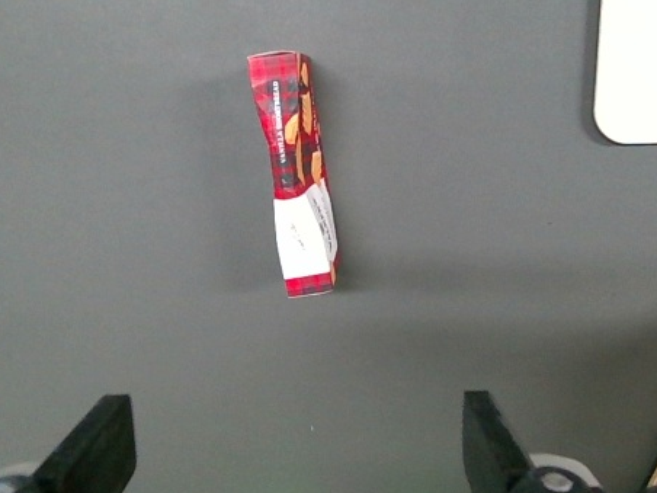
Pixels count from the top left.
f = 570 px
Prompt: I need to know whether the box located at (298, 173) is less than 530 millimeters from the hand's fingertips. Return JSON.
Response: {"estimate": true}

